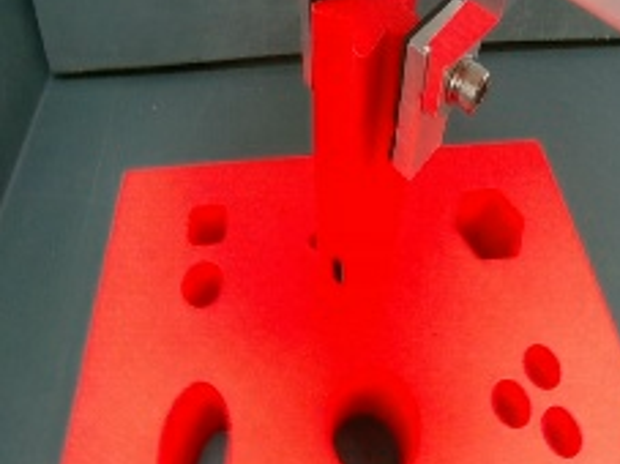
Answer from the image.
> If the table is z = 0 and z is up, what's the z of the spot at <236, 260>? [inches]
1.9 in
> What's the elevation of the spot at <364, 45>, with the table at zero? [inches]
5.8 in
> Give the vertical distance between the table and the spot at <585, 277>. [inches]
1.9 in
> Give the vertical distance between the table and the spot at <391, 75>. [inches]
5.5 in
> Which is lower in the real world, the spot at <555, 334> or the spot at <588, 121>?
the spot at <588, 121>
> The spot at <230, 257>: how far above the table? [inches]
1.9 in
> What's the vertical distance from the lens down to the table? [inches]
8.6 in
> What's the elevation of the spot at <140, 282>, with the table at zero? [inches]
1.9 in
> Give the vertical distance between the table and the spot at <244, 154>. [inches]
0.0 in
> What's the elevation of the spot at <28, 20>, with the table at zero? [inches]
1.2 in
